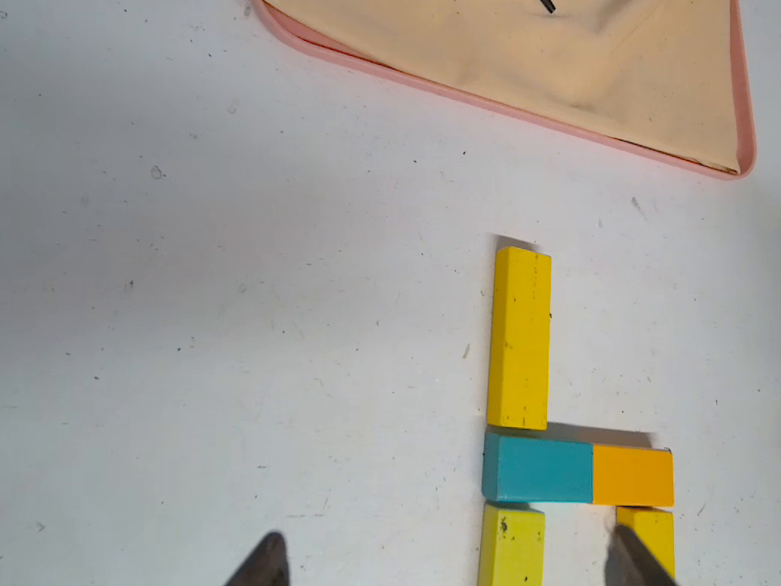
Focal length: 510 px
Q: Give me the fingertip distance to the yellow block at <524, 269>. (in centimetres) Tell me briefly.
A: 19.8 centimeters.
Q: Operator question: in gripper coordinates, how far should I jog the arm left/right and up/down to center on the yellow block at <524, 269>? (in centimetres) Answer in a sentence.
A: Go 4.5 centimeters to the right and 4.3 centimeters down.
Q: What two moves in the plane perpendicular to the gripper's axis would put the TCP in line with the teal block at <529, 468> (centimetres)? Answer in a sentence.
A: The in-plane displacement from the gripper axis to the teal block at <529, 468> amounts to 4.4 centimeters to the right and 11.6 centimeters down.
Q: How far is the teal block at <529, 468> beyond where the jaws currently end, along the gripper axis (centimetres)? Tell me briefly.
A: Something like 12.4 centimeters.
